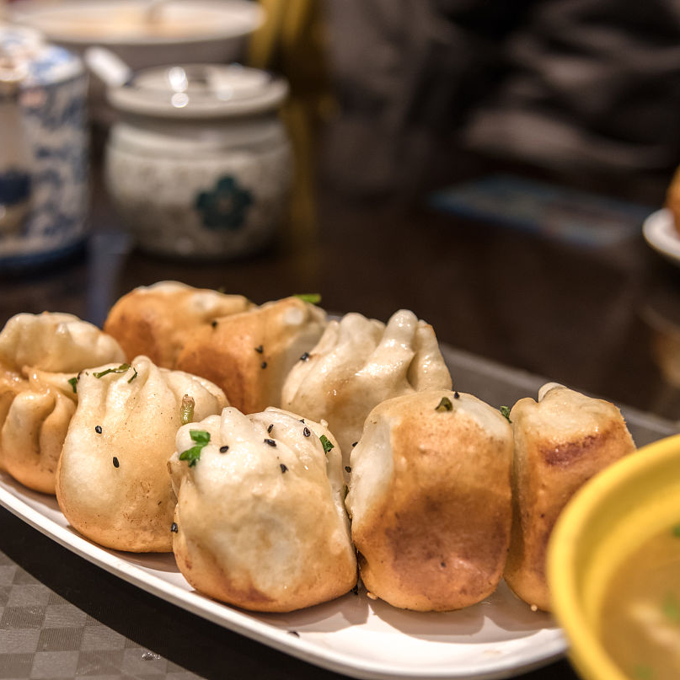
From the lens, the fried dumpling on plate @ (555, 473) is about 0.412 meters away.
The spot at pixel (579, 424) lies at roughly 0.416 meters from the camera.
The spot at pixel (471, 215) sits 0.766 meters from the camera.
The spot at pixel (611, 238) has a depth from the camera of 0.736 meters.
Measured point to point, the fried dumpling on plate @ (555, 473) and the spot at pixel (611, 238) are 0.350 meters apart.
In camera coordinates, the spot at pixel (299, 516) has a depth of 0.415 meters.
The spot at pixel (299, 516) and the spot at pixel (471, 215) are 0.383 meters apart.
